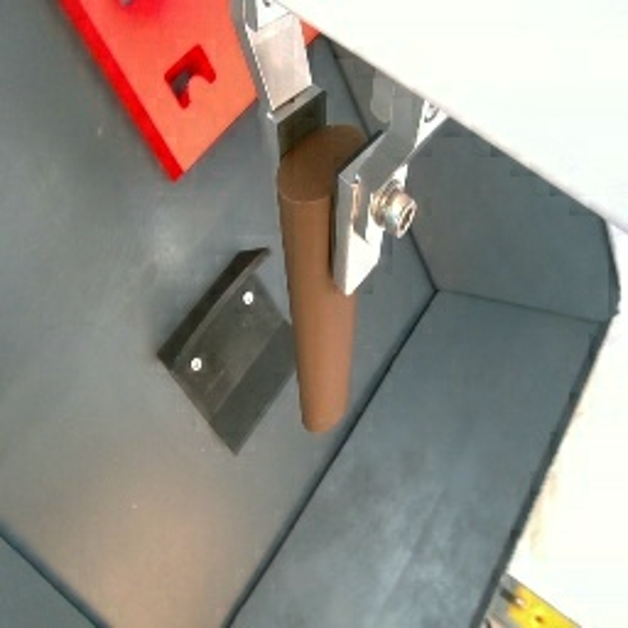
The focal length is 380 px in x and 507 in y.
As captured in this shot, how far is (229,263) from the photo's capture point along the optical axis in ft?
1.350

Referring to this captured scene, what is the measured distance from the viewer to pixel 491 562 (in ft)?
1.426

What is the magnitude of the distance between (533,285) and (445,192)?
0.540 ft

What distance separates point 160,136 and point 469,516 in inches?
17.87

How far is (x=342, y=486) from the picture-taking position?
1.541 feet

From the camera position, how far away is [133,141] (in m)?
0.359

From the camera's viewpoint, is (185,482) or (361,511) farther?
(361,511)

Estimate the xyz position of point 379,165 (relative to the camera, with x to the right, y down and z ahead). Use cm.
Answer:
(2.2, -3.5, 11.9)

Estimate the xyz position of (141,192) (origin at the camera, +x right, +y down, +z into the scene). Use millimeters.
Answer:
(-159, -87, 364)

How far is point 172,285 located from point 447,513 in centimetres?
37.0

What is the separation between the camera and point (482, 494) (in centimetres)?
46.1

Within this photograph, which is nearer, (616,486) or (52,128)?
(52,128)

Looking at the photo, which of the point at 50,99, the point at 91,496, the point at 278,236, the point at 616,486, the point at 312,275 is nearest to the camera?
the point at 312,275

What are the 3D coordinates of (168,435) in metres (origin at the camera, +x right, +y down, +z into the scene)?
(-0.141, 0.093, 0.388)

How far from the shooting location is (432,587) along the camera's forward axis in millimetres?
429

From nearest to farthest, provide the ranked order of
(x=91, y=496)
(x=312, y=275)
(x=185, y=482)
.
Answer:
1. (x=312, y=275)
2. (x=91, y=496)
3. (x=185, y=482)

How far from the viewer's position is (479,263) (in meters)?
0.532

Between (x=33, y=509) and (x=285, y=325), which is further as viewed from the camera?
(x=285, y=325)

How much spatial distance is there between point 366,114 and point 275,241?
17.2 centimetres

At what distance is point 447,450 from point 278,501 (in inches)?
8.52

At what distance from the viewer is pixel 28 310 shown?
0.325 metres

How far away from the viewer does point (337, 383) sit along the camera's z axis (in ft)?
0.672

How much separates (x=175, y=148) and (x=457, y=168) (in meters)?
0.344
